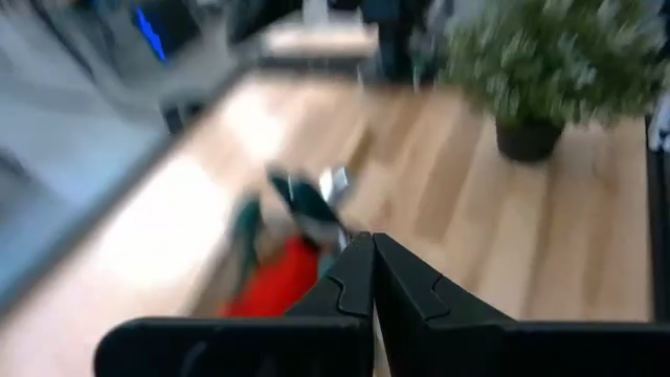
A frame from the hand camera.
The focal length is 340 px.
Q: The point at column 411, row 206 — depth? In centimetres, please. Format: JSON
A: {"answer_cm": 44.2}
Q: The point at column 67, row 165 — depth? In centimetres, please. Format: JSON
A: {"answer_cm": 249.1}
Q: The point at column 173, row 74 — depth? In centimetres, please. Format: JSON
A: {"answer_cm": 308.7}
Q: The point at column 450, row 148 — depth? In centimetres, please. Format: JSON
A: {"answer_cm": 49.2}
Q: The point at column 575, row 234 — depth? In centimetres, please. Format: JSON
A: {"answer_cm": 36.7}
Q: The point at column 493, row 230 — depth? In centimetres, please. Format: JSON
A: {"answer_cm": 39.2}
